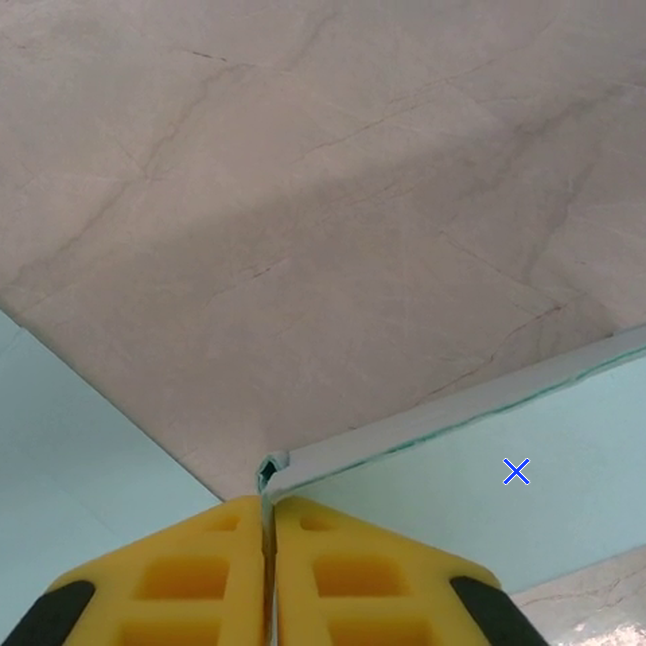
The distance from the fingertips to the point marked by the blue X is 49 mm.
